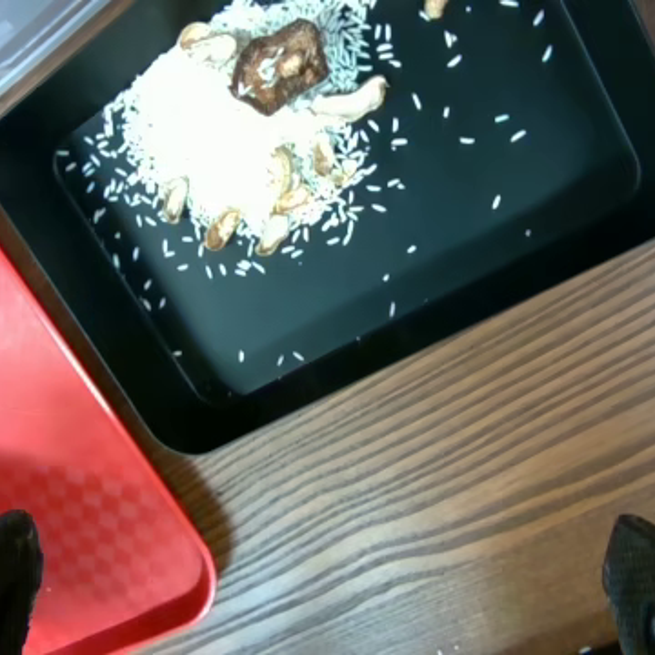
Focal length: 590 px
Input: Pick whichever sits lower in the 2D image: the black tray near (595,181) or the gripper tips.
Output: the gripper tips
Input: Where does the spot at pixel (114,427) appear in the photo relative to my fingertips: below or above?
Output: above
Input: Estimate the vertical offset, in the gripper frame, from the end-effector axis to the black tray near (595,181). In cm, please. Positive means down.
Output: -2.2
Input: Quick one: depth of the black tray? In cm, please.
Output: 25.7
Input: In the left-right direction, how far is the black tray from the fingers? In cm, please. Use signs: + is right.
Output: +11.9
